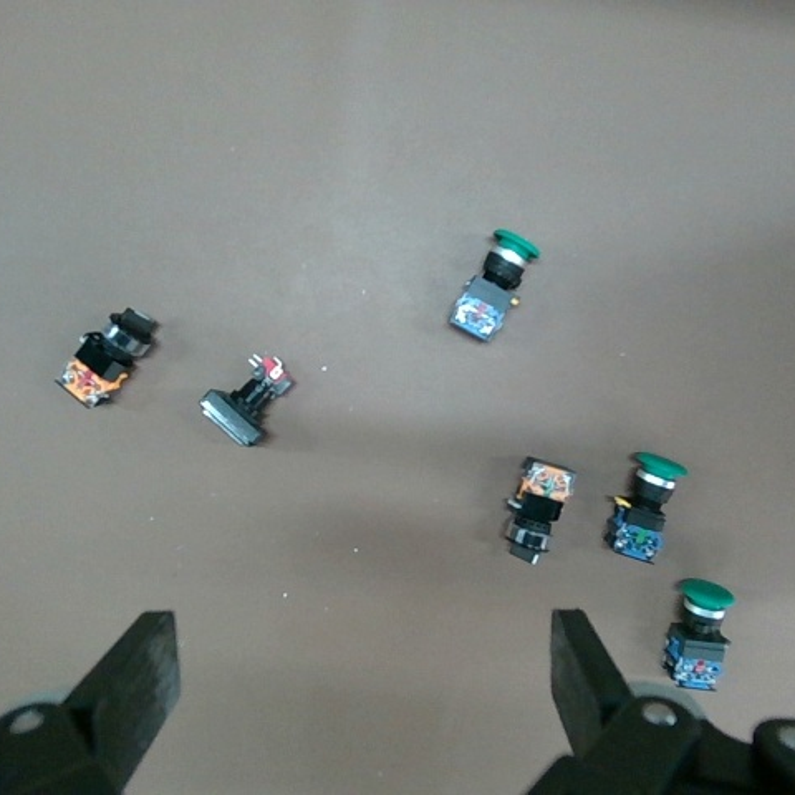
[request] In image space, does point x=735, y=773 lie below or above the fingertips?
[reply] below
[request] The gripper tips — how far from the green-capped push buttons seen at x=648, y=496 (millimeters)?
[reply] 376 millimetres
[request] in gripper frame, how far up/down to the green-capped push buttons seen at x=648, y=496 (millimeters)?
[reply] down by 50 millimetres
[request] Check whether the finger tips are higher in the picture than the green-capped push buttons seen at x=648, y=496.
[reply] no
